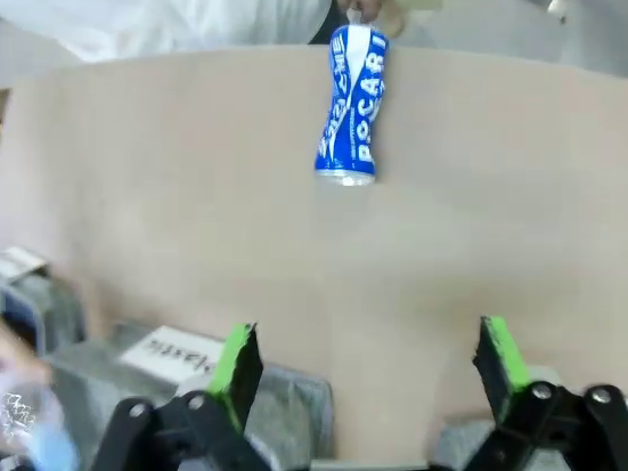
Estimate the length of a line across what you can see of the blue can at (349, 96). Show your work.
Physical size ≈ 4.2 cm
Edge pixels: (332, 94), (381, 100)
Size in pixels = √((381 - 332)² + (100 - 94)²) = 49 px
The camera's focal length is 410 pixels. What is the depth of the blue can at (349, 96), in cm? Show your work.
Distance from the camera = focal length × physical size / size in pixels = 410 × 4.2 / 49 = 35.1 cm
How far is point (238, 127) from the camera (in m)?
0.395
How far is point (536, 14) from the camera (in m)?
1.136
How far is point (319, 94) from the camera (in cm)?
37.4
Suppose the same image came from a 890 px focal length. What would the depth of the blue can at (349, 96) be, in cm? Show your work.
Distance from the camera = focal length × physical size / size in pixels = 890 × 4.2 / 49 = 76.3 cm
